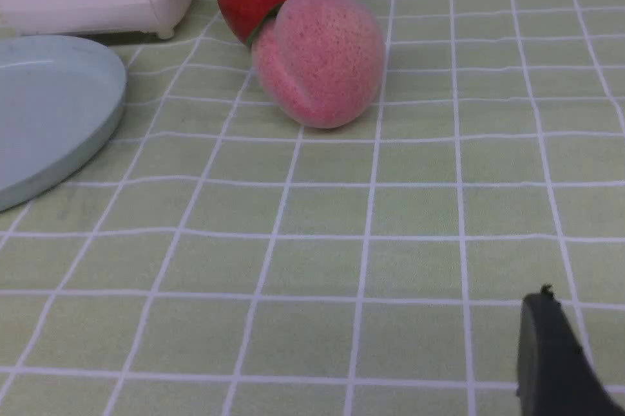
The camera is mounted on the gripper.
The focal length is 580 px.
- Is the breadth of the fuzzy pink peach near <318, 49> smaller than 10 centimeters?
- Yes
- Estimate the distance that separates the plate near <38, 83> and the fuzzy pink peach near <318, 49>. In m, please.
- 0.229 meters
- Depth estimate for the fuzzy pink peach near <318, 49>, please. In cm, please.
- 32.4 centimeters
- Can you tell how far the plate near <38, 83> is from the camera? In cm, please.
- 41.8 centimeters
